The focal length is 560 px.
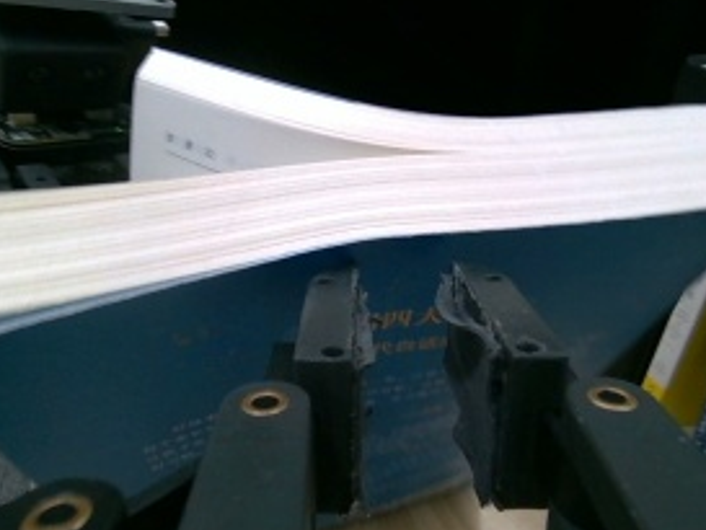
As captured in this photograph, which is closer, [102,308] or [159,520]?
[159,520]

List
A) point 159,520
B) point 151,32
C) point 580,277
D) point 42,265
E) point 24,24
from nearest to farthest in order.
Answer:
point 159,520 → point 42,265 → point 580,277 → point 24,24 → point 151,32

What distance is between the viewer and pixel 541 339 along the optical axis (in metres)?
0.076

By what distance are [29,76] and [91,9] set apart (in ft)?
0.106

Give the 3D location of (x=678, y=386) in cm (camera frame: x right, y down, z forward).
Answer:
(18.8, 7.0, 32.1)

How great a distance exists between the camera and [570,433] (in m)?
0.067

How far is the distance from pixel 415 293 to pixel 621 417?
71mm

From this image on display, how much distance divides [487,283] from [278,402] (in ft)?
0.138

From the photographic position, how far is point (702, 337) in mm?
298

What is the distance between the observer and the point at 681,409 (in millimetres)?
333

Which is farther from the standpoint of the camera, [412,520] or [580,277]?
[412,520]

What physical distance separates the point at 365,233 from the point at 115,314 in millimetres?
52

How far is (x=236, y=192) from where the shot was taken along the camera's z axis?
4.22 inches

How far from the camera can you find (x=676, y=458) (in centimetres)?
5.8

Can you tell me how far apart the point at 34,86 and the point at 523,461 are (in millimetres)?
207

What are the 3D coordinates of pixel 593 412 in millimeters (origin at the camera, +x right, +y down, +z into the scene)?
(29, 17, 66)

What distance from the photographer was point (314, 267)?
0.332ft

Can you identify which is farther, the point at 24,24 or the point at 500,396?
the point at 24,24

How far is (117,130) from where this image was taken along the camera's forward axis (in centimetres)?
22.2

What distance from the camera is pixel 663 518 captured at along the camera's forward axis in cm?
5.0

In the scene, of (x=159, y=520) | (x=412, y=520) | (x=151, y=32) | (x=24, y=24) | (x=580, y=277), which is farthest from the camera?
(x=412, y=520)

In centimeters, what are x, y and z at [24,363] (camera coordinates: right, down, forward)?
(-6.6, 2.0, 11.2)
